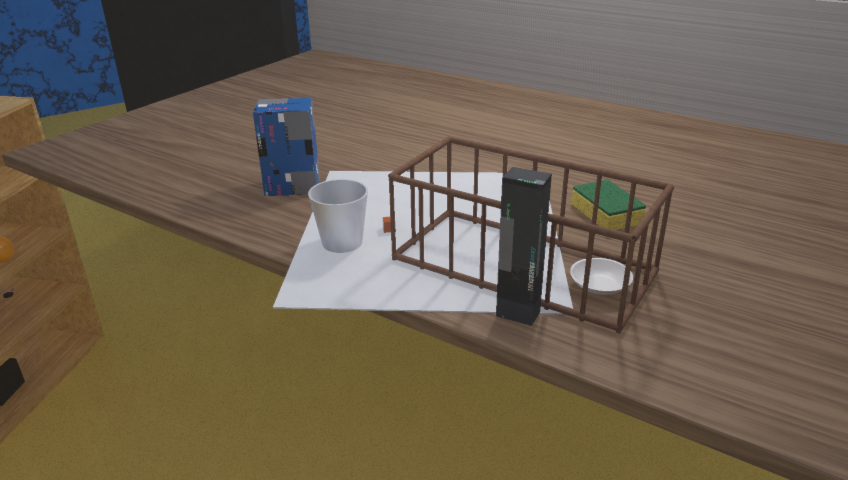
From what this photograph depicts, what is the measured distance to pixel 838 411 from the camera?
0.78 m

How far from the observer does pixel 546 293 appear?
36.72 inches

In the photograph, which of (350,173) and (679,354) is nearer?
(679,354)

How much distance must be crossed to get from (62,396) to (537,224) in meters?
1.54

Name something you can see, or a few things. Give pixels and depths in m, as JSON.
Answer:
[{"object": "sponge", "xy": [608, 204], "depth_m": 1.138}]

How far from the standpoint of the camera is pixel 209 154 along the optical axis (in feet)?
4.70

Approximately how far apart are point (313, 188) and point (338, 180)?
4.5 centimetres

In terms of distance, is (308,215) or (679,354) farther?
(308,215)

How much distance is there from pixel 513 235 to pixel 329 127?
80.1 centimetres

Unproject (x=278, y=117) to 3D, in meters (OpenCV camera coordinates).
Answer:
(-0.246, -0.207, 1.190)

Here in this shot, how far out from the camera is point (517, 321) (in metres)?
0.92

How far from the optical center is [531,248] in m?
0.86

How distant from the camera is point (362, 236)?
109.6cm

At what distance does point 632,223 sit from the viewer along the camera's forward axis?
1.14 meters

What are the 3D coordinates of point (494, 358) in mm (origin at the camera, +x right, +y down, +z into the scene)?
(90, 151, 895)

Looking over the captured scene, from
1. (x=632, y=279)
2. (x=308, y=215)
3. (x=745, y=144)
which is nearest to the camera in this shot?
(x=632, y=279)

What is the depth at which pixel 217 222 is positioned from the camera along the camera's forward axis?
117.8cm

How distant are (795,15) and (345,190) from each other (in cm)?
97.1
